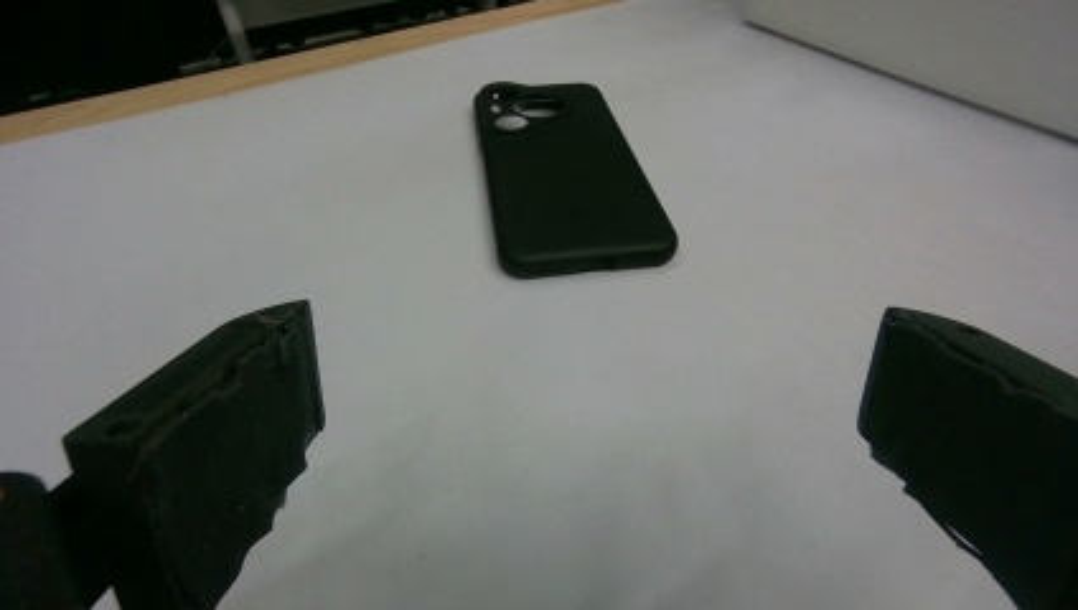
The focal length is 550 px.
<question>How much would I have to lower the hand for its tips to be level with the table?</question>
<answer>Approx. 7.1 centimeters.</answer>
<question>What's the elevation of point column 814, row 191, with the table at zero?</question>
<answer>Approx. 0.0 centimeters.</answer>
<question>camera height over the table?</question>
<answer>Approx. 15.7 centimeters.</answer>
